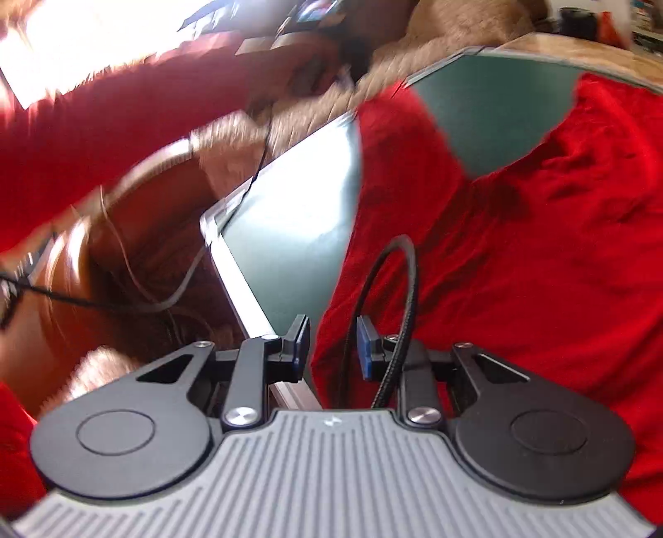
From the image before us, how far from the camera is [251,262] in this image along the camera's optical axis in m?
0.28

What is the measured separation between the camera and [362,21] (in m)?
1.12

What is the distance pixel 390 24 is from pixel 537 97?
1.27 metres

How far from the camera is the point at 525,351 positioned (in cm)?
13.3

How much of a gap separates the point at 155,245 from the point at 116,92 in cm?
59.7

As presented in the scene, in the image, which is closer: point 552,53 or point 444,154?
point 444,154

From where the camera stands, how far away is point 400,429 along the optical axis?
5.3 centimetres

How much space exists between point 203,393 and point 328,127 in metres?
0.42

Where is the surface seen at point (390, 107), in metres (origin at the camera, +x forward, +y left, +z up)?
(0.388, -0.077, 0.205)

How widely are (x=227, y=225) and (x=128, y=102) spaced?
19.0 cm

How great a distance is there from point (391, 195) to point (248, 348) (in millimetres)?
205

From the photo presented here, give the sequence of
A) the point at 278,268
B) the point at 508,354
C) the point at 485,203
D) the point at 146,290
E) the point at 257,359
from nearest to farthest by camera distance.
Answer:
the point at 257,359 → the point at 508,354 → the point at 485,203 → the point at 278,268 → the point at 146,290

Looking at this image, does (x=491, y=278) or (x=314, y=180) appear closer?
(x=491, y=278)

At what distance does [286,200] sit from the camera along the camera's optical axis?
0.33 meters

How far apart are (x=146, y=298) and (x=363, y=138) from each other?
2.370 feet

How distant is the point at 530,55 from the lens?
1.200 feet

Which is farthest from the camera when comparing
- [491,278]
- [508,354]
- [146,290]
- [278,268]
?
[146,290]

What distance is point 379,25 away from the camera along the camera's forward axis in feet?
3.75

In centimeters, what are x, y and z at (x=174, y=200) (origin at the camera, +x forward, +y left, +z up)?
(66.5, 38.5, 13.3)

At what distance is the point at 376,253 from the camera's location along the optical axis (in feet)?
0.74

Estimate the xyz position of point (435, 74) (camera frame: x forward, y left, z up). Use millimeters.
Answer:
(423, -164, 296)

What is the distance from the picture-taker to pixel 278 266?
10.44 inches
